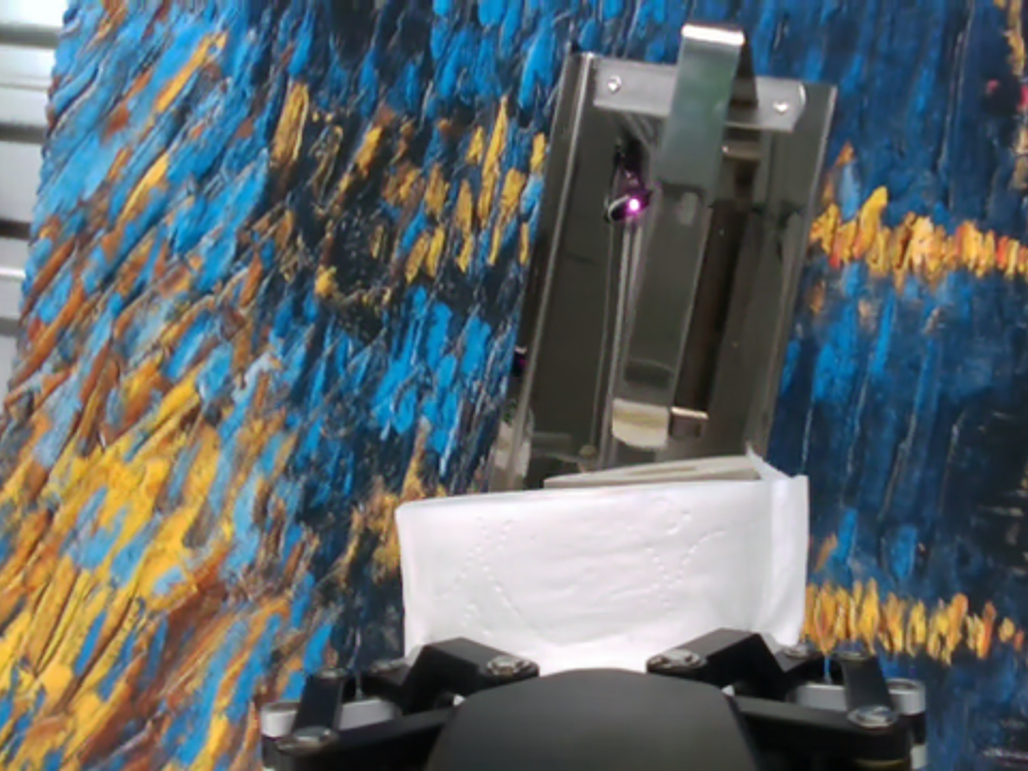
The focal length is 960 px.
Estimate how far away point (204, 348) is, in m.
0.390
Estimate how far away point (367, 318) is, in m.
0.383
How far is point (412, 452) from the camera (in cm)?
38.1
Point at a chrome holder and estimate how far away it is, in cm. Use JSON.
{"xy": [688, 140], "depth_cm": 29.9}
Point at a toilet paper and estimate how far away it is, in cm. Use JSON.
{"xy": [579, 575], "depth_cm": 21.3}
